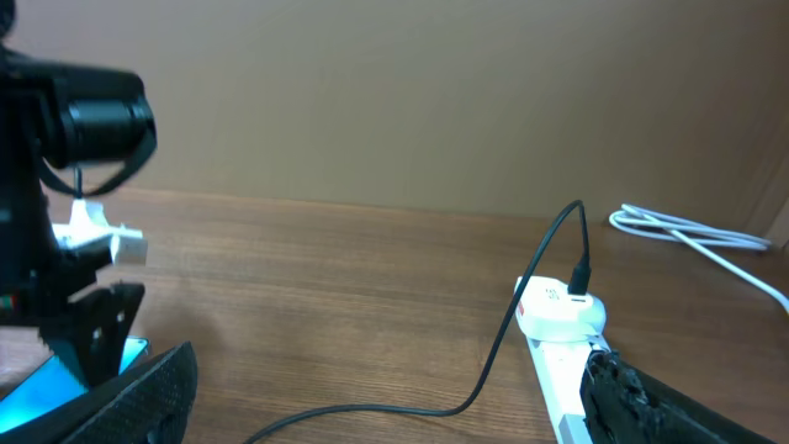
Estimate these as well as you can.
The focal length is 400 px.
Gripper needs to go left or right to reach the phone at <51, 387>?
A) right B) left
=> B
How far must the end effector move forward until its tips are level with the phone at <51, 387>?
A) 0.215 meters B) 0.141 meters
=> B
